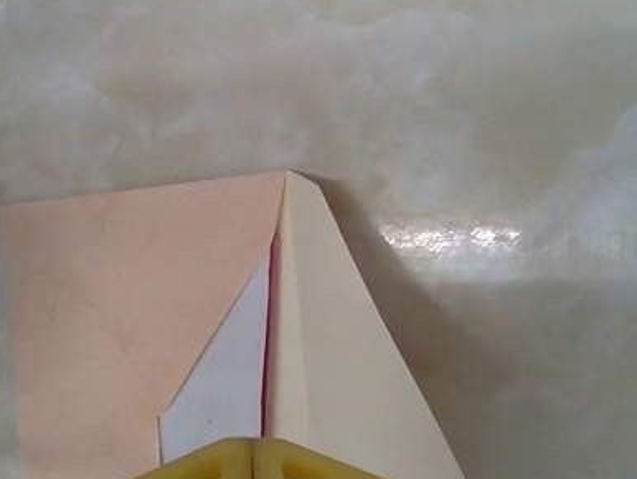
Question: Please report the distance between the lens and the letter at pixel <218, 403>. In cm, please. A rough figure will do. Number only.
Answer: 20

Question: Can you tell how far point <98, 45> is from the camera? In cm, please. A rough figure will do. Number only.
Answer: 21

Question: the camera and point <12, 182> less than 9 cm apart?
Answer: No

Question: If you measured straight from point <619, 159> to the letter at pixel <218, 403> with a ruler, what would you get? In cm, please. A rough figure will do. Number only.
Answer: 13

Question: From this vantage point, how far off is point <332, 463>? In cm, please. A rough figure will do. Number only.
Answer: 8

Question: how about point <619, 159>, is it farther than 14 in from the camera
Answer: No

